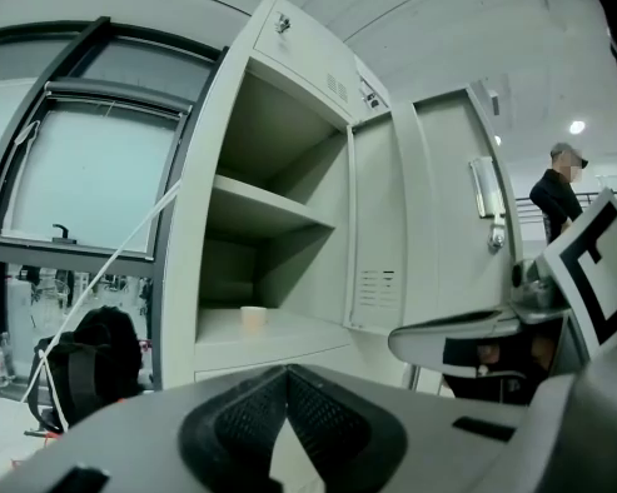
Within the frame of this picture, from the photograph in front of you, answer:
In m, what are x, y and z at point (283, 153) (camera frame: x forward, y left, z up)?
(0.537, 0.069, 0.277)

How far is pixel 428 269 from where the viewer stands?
0.25m

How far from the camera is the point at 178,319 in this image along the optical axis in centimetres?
13.9

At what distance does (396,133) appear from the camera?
317mm

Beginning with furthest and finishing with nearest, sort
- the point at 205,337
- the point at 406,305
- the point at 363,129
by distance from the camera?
the point at 363,129, the point at 406,305, the point at 205,337

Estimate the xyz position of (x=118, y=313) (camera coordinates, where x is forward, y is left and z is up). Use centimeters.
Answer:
(53.4, 80.6, -26.1)

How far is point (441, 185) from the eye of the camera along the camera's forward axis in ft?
0.88

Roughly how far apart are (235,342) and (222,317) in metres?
0.14

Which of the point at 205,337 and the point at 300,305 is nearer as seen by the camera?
the point at 205,337

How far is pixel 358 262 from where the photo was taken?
0.33 m

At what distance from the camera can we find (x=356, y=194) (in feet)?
1.18

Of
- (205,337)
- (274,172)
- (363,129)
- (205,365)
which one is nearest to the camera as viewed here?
(205,365)

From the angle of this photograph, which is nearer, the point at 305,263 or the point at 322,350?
the point at 322,350

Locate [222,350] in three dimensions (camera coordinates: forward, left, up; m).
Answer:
(0.161, 0.087, -0.106)

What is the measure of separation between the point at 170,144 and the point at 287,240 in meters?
0.84

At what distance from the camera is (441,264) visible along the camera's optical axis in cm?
24.7

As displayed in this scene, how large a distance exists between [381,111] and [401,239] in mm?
266

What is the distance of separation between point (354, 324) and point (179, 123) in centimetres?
117.4

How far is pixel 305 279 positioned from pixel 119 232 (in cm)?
82.4

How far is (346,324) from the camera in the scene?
305 mm

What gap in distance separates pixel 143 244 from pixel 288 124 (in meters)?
0.75

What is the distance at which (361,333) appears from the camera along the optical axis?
0.33 meters

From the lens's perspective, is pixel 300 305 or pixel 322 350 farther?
pixel 300 305
